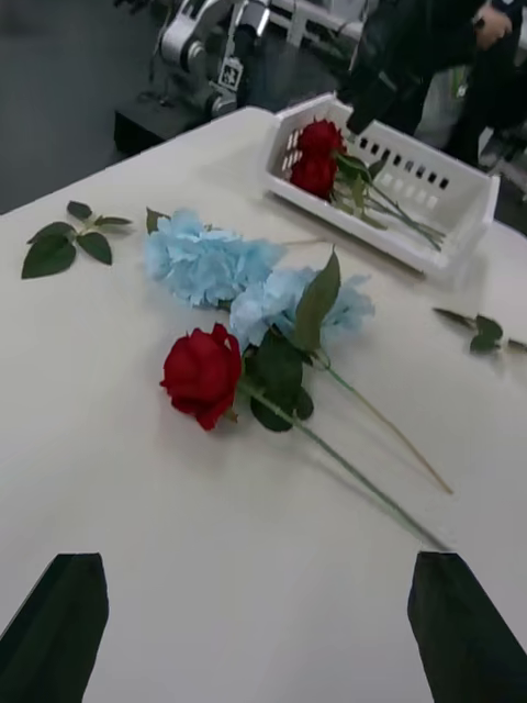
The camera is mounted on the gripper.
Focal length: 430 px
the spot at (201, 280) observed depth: 478mm
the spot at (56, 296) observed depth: 457mm
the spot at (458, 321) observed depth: 643mm
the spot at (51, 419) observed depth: 364mm
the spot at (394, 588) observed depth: 349mm
